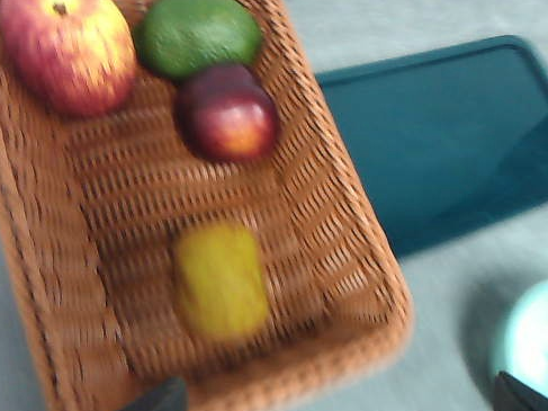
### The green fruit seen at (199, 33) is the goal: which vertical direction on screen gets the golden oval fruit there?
Up.

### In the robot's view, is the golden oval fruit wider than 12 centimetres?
No.

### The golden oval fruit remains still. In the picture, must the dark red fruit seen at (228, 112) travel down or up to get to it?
Down.

